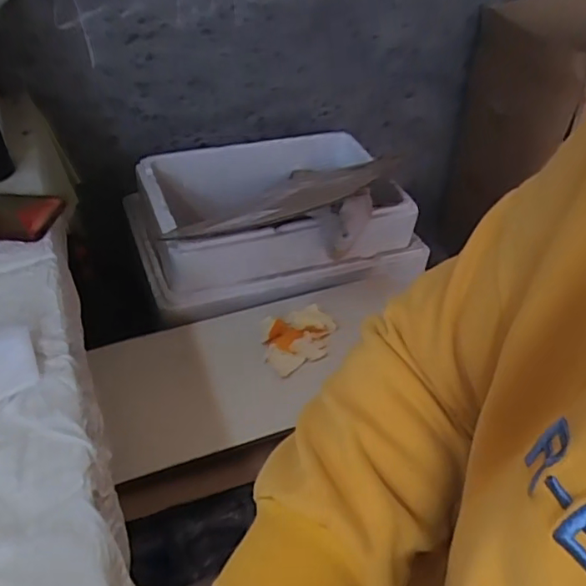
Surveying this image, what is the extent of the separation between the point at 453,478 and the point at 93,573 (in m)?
0.230

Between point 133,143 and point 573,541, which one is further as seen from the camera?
point 133,143

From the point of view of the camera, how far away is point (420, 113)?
46.07 inches

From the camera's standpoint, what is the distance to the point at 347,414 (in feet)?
1.034

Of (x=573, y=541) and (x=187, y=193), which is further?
(x=187, y=193)

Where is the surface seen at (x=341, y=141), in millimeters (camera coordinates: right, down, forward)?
(94, -292, 1060)

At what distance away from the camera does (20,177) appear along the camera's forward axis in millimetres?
655

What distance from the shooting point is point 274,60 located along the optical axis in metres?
0.951

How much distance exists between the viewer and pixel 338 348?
0.781 m

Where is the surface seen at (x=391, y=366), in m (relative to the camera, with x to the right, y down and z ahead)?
(0.058, 0.044, 0.325)

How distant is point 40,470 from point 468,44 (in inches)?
43.08

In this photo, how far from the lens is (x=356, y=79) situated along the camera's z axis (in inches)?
40.39

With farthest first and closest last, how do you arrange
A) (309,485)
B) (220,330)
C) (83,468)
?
(220,330), (83,468), (309,485)

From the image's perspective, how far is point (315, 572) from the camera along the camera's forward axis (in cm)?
27.1

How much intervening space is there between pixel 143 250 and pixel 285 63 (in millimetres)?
408

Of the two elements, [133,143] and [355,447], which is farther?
[133,143]

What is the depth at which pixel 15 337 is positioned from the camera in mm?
466

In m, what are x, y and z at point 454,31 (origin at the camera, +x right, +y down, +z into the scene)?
(0.312, -0.506, 1.063)

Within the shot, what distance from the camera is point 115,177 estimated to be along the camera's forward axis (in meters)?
1.000

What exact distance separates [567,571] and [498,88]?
1101mm

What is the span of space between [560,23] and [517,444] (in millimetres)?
1075

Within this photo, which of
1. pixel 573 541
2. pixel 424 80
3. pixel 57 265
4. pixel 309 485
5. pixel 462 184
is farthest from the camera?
pixel 462 184

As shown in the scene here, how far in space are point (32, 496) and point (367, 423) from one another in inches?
9.65
